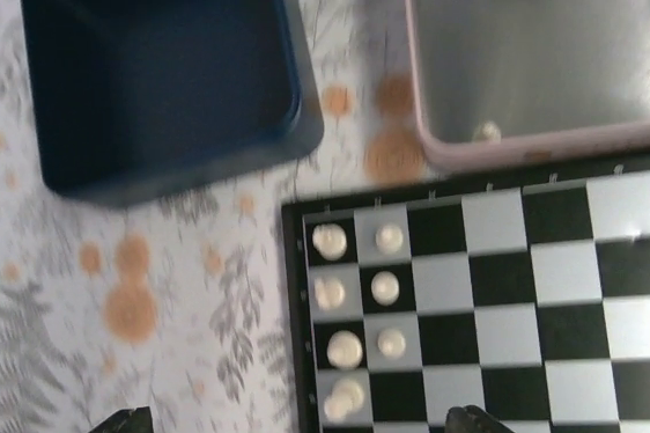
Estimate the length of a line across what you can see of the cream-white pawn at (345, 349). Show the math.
Physical size ~ 2.2 cm
Endpoints: (345, 331), (345, 368)
Apparent size = 368 - 331 = 37 px
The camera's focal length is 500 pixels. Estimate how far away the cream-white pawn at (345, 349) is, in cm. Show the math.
Depth = focal length * physical size / apparent size = 500 * 2.2 / 37 = 29.7 cm
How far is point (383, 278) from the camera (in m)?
0.297
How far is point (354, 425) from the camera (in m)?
0.301
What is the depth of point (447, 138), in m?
0.306
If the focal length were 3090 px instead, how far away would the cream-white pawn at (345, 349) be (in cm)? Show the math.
Depth = focal length * physical size / apparent size = 3090 * 2.2 / 37 = 183.7 cm
